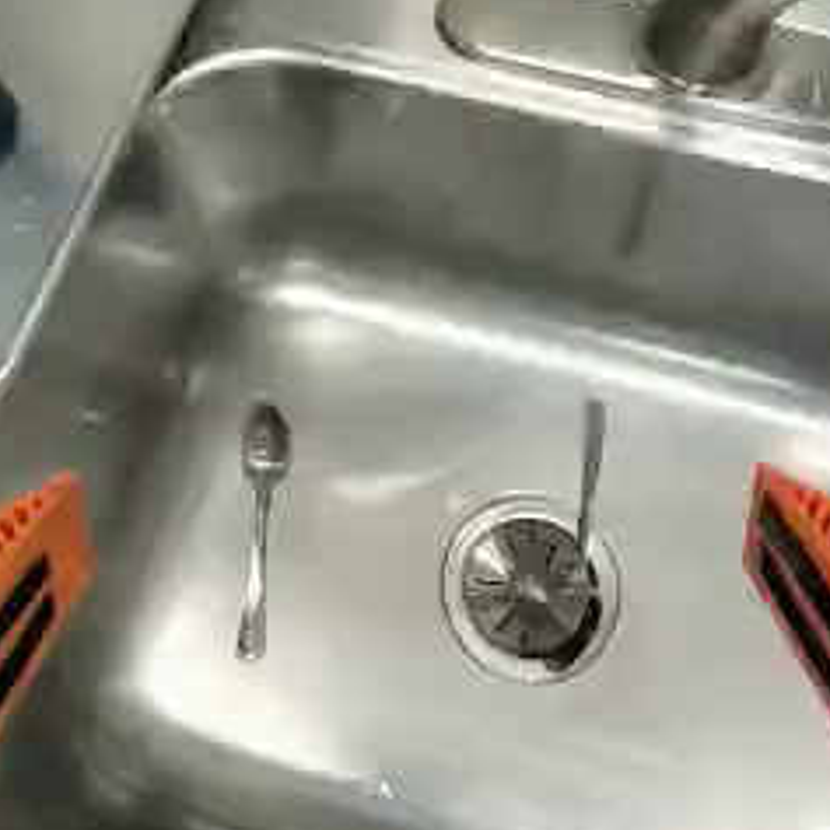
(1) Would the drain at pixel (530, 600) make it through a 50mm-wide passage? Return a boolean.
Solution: False
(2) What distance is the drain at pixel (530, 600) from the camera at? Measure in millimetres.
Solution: 520mm
